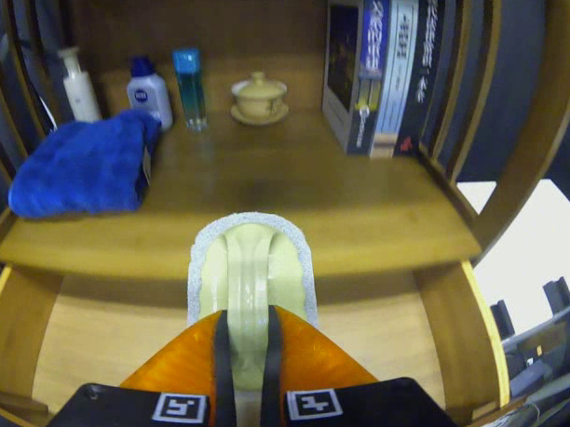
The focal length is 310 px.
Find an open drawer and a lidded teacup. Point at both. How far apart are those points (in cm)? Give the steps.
Open drawer: at (109, 338), depth: about 30.7 cm
Lidded teacup: at (259, 96), depth: about 42.7 cm
Offset across the image: about 41.3 cm
Depth offset = 42.7 - 30.7 = 12.0 cm
Straight-line distance = sqrt(offset across the image^2 + depth offset^2) = sqrt(41.3^2 + 12.0^2) = 43.0 cm
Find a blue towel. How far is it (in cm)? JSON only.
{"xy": [81, 168], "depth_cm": 30.2}
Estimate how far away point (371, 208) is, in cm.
30.7
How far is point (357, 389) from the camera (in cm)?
6.2
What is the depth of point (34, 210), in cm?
29.3
